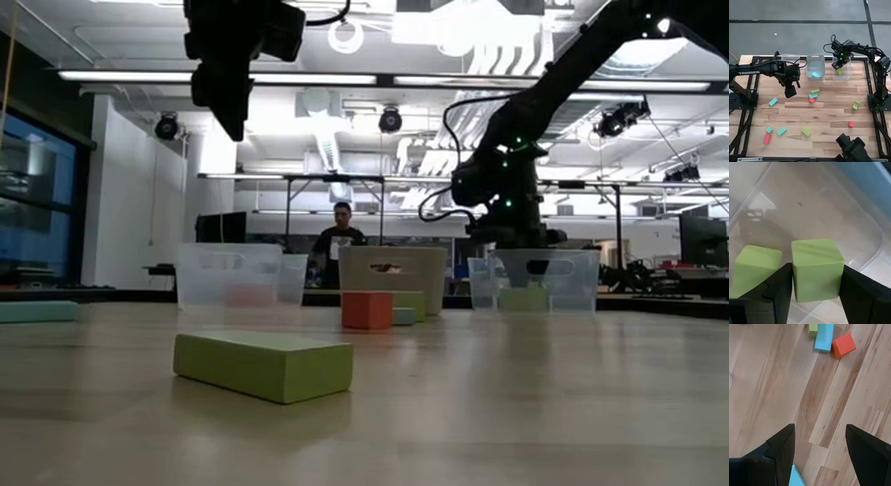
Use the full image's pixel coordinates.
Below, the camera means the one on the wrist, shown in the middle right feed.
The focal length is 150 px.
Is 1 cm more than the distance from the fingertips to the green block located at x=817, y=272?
nope
